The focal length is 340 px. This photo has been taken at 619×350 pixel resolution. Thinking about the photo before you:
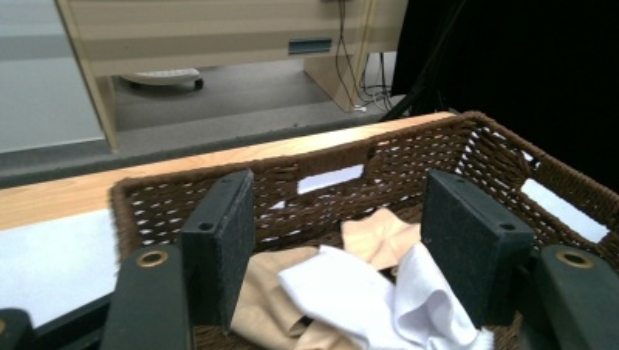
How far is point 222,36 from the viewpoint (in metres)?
1.34

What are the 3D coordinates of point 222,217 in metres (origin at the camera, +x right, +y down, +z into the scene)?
(-0.020, 0.010, 0.075)

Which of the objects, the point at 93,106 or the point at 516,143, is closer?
the point at 516,143

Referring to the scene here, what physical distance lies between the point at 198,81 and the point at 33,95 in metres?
0.84

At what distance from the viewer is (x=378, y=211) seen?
39.2 centimetres

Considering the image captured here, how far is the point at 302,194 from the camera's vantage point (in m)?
0.33

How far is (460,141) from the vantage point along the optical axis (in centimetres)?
40.1

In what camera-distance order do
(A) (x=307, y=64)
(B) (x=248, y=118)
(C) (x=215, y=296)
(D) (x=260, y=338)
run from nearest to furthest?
(C) (x=215, y=296) < (D) (x=260, y=338) < (B) (x=248, y=118) < (A) (x=307, y=64)

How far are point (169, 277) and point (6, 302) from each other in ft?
1.14

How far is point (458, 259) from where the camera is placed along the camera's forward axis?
0.275 ft

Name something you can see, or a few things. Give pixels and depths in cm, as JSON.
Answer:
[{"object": "white cloth", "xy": [378, 299], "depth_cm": 28.2}]

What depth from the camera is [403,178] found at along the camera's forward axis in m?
0.39

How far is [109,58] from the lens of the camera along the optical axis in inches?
47.76

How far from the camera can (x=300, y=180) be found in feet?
1.05

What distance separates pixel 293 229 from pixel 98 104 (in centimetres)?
125.7

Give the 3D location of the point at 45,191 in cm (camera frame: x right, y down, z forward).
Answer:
(-32.9, 2.0, 40.9)

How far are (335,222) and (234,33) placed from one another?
1196 mm

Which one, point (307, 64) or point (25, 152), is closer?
point (25, 152)
